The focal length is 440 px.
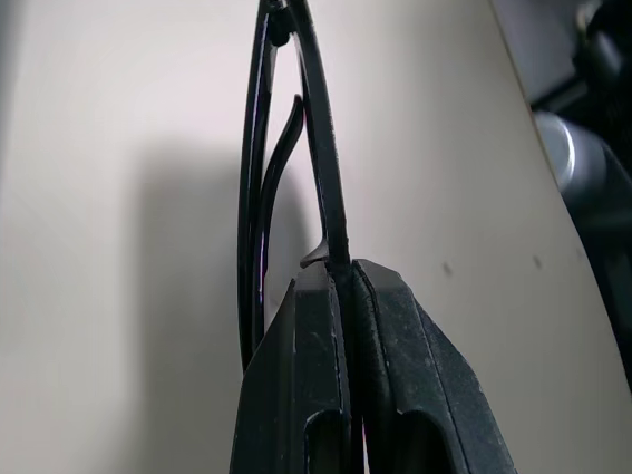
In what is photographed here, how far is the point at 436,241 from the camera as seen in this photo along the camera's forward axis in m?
0.153

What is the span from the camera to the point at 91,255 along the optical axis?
0.400 feet

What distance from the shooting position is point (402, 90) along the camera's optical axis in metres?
0.177

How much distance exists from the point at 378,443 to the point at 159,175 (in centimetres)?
10.5

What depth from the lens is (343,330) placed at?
0.078 m

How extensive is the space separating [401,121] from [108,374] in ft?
0.434

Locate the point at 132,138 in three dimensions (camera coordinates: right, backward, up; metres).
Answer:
(-0.059, -0.139, 0.032)

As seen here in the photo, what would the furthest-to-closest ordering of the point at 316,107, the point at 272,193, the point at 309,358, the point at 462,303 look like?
the point at 462,303, the point at 272,193, the point at 316,107, the point at 309,358

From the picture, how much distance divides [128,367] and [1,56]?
0.110 meters

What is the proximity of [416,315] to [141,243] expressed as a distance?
8.7 centimetres

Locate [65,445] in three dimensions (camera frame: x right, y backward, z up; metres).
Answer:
(-0.061, -0.103, -0.051)

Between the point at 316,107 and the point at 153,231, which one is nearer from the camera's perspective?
the point at 316,107

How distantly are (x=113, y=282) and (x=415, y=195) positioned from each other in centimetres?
10.3

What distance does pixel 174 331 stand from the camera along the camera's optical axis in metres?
0.119

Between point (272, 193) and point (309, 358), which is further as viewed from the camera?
point (272, 193)

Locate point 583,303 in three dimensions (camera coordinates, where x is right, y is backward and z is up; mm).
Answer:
(97, -161, -24)

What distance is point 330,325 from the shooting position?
70 millimetres

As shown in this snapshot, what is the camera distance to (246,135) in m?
0.113

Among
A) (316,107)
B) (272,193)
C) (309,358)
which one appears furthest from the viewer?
(272,193)

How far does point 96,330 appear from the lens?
11.5 cm

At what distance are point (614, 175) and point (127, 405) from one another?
37.1cm

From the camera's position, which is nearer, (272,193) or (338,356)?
(338,356)

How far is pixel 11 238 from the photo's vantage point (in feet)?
0.387
